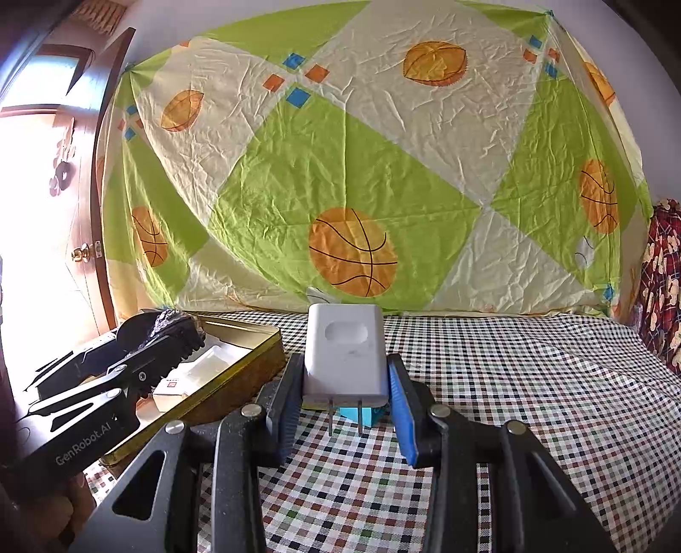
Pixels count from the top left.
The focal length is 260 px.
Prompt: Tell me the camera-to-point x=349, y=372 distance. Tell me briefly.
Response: About 105 mm from the camera.

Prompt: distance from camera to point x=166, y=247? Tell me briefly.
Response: Approximately 525 mm.

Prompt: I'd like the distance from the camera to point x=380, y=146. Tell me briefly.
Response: 392 mm, roughly.

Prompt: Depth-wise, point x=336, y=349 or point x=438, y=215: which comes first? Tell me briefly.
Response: Point x=336, y=349 is closer.

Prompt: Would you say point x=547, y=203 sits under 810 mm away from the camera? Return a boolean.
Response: true

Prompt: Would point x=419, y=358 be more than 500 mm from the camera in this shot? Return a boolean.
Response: false

